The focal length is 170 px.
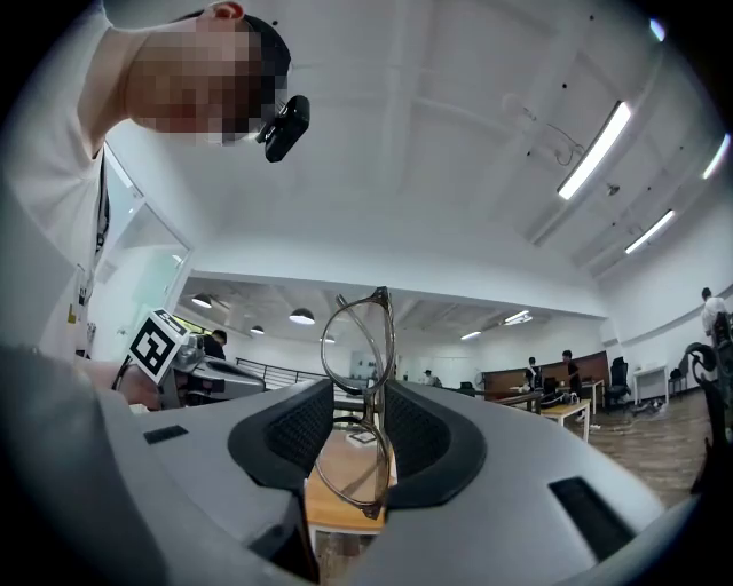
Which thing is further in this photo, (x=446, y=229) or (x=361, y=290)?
(x=446, y=229)

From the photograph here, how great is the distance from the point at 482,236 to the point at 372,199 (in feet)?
6.029

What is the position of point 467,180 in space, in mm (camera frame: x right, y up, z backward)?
(1503, 1676, -2070)

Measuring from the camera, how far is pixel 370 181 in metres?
2.331

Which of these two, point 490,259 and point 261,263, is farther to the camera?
point 490,259

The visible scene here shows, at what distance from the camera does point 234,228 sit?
6.850ft

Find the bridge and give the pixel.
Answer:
(369, 405)

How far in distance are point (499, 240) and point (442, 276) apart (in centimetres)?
153.2

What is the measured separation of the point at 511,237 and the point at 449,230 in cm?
137.8

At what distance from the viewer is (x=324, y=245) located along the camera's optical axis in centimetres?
203.2

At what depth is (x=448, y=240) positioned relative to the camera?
2.248m

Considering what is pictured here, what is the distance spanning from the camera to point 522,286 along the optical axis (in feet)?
6.732

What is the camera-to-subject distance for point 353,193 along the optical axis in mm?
2506

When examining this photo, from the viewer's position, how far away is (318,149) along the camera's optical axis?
6.216 ft

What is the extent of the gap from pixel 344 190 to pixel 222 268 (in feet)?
6.878

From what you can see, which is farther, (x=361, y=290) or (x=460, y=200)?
(x=460, y=200)

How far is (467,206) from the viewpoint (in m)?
2.448

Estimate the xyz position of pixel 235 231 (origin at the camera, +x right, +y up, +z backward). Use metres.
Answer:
(-1.869, 0.889, -2.062)
